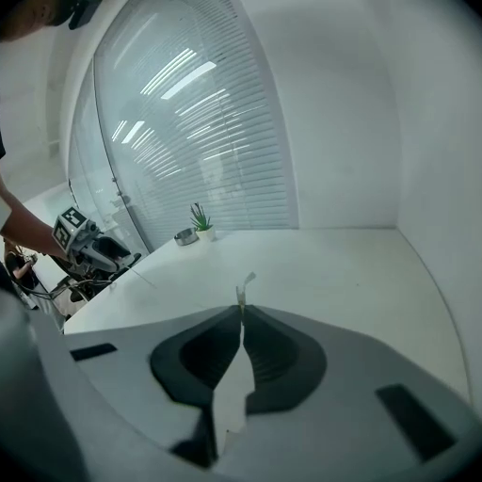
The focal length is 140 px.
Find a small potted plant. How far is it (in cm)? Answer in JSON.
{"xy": [205, 232], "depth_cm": 46.4}
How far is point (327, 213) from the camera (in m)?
0.350
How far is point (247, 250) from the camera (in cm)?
37.3
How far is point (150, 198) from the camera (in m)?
0.695
